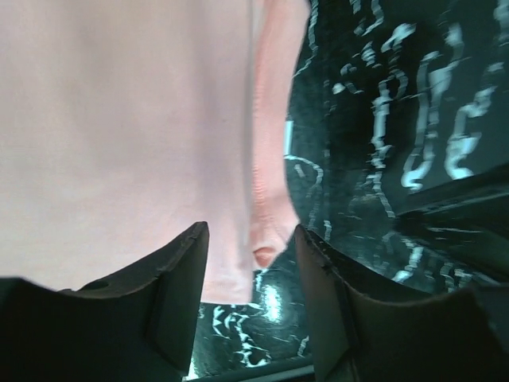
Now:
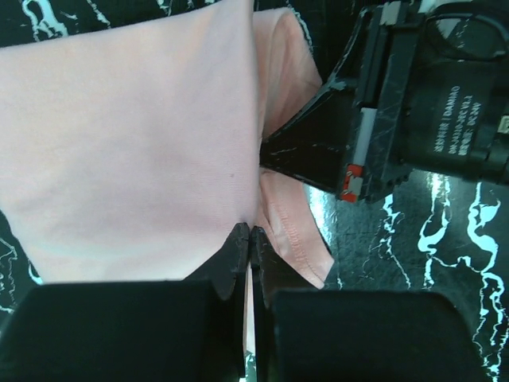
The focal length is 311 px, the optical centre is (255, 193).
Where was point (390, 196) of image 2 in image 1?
[381, 127]
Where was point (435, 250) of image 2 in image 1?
[418, 185]
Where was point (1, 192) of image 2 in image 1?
out of view
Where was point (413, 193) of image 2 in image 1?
[402, 125]
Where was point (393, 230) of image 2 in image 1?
[381, 165]
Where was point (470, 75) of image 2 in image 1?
moved
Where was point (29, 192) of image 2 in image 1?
out of view
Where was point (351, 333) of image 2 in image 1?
on the gripper
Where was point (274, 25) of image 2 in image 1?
out of view
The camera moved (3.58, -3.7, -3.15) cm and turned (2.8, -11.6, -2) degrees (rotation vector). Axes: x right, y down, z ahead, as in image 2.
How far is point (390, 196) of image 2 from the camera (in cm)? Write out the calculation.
In image 1: (381, 127)
Lens distortion: small
With the camera's turn undone = (381, 127) rotated by (-2.8, 11.6, 2) degrees = (463, 142)
Shift in x = 463 − 390 = 73 px
Pixels from centre = 463 − 255 = 208 px
Depth = (focal length × move right − pixels from centre × move ahead) / shift = (311 × 3.58 − 208 × (-3.15)) / 73 = (1113.38 − (-655.2)) / 73 = 1768.58 / 73 = 24.2 cm
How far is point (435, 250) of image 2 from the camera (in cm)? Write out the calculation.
In image 1: (418, 185)
Lens distortion: small
With the camera's turn undone = (418, 185) rotated by (-2.8, 11.6, 2) degrees = (509, 208)
Shift in x = 509 − 435 = 74 px
Pixels from centre = 509 − 255 = 254 px
Depth = (focal length × move right − pixels from centre × move ahead) / shift = (311 × 3.58 − 254 × (-3.15)) / 74 = (1113.38 − (-800.1)) / 74 = 1913.48 / 74 = 25.9 cm
